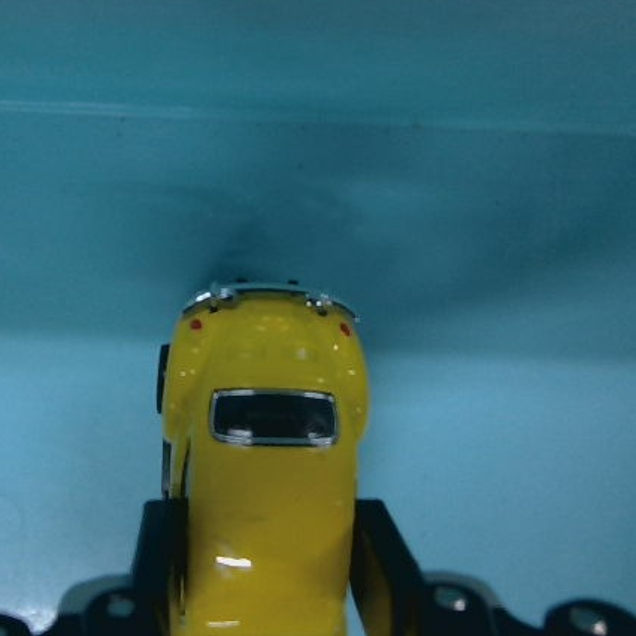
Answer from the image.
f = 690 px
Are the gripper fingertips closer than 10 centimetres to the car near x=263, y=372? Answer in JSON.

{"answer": true}

